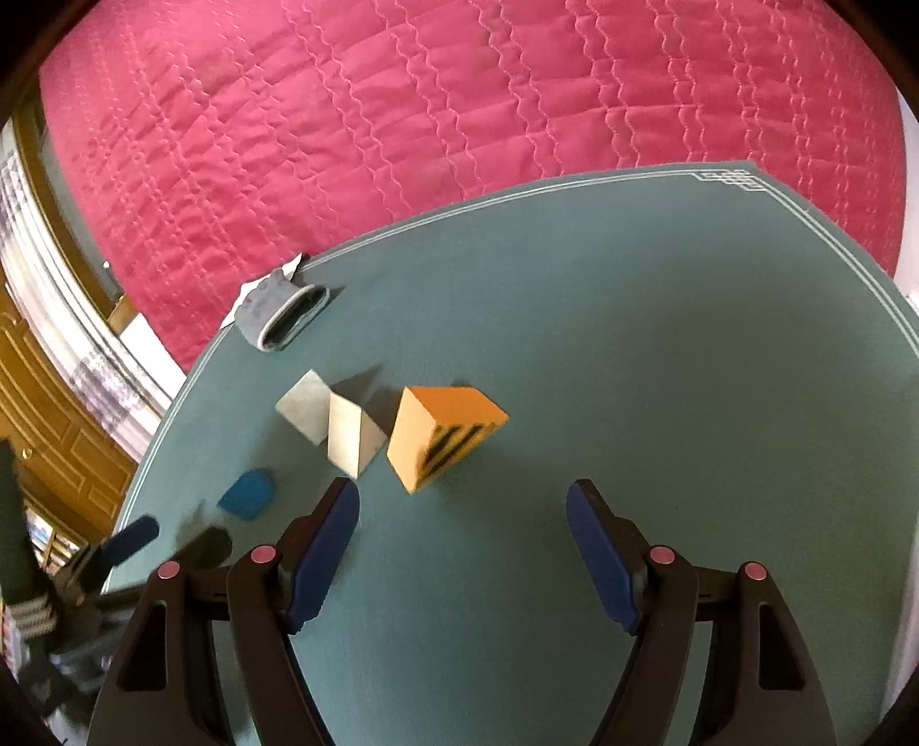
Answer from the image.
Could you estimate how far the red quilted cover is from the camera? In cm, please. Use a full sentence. The depth of the red quilted cover is 33.0cm.
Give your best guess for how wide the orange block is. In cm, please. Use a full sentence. The orange block measures 5.5cm across.
